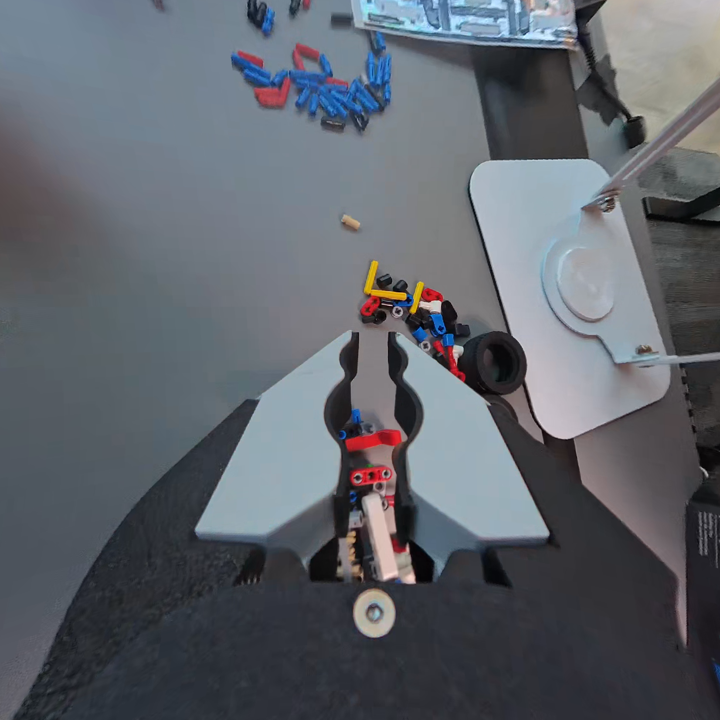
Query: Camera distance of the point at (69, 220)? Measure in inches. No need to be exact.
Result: Approximately 7 inches.
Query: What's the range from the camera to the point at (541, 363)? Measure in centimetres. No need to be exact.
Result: That's 26 centimetres.
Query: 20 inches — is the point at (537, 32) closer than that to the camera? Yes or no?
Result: yes
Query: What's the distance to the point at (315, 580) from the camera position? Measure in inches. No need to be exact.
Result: 8 inches from the camera.
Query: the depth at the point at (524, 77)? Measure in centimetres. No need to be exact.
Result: Roughly 31 centimetres from the viewpoint.
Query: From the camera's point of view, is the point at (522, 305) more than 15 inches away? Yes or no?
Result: no
